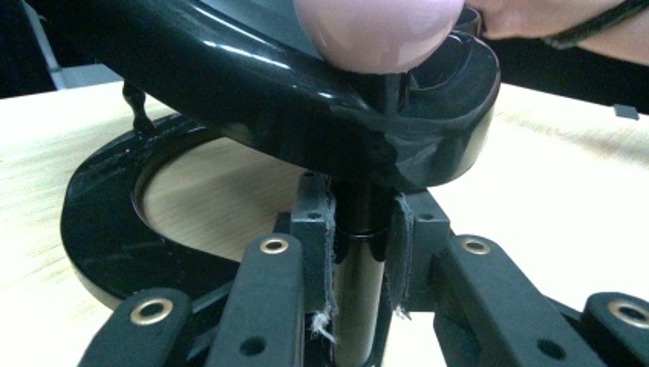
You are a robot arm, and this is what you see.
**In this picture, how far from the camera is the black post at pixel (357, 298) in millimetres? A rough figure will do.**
98 millimetres

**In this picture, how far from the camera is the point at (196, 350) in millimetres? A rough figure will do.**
60 millimetres

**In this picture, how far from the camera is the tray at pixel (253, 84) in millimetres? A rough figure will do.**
81 millimetres

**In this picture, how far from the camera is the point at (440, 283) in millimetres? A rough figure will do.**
77 millimetres

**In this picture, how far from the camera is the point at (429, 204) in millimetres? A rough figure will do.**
83 millimetres

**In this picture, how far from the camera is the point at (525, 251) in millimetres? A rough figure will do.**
187 millimetres

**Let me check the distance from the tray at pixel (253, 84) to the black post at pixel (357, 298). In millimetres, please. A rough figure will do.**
66 millimetres

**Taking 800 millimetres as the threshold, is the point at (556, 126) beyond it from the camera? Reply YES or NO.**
NO

